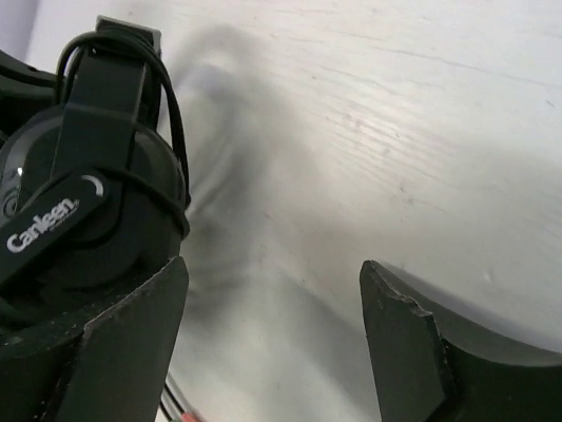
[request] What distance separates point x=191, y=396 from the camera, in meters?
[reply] Approx. 0.22 meters.
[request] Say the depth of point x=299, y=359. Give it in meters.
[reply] Approx. 0.17 meters.
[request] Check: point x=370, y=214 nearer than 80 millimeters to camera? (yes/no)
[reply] No.
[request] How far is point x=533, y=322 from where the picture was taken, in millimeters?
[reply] Approx. 112 millimeters.
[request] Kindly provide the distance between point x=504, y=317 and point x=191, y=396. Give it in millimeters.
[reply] Approx. 172 millimeters.
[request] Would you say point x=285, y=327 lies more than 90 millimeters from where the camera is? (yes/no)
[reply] Yes.
